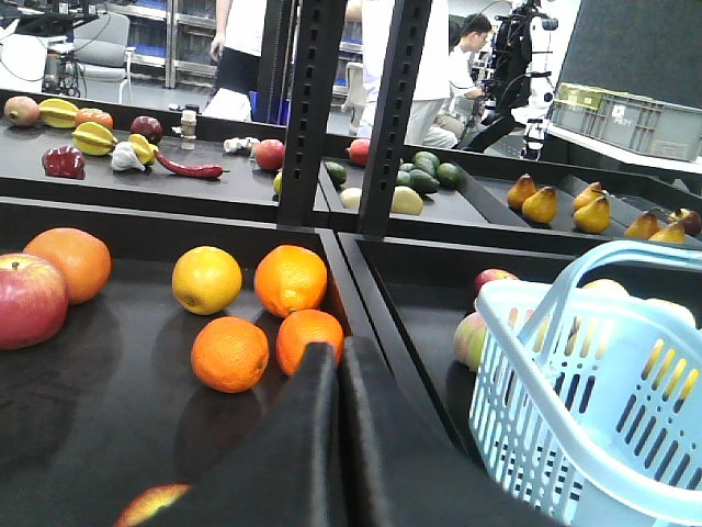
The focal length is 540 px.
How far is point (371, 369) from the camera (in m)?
0.108
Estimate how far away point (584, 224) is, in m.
1.304
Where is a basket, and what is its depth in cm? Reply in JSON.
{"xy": [590, 365], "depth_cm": 56.1}
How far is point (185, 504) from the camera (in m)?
0.065
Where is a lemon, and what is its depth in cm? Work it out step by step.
Location: (205, 282)
Edge pixels: (172, 280), (241, 280)
Apparent size = 241 − 172 = 69 px
Actual size ≈ 8.2 cm
Depth = focal length × actual size ÷ apparent size = 540 × 8.2 ÷ 69 = 64.2 cm
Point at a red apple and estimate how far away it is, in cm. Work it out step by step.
Location: (33, 286)
Edge pixels: (34, 256), (34, 344)
Apparent size = 344 − 256 = 88 px
Actual size ≈ 8.9 cm
Depth = focal length × actual size ÷ apparent size = 540 × 8.9 ÷ 88 = 54.6 cm
